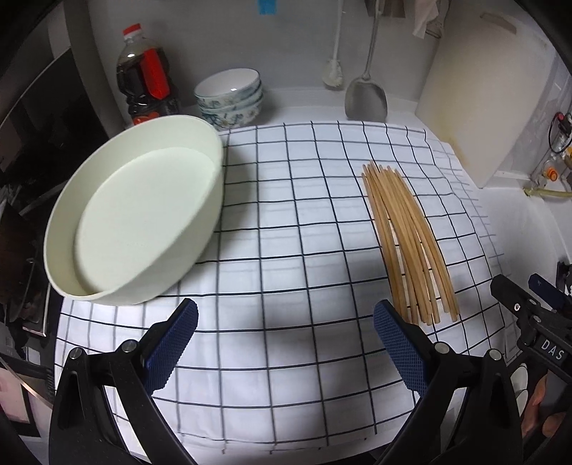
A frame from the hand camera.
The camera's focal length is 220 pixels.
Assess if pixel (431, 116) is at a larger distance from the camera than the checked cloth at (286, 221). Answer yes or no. Yes
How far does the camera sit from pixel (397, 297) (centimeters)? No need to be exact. 21 centimeters, roughly.
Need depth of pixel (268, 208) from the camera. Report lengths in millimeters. Roughly 273 millimeters.
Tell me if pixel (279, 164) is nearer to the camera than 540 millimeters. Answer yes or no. Yes
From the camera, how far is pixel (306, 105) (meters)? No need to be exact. It's roughly 0.42 meters from the lens.
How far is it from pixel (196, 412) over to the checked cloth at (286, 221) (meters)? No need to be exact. Estimated: 0.24 meters.
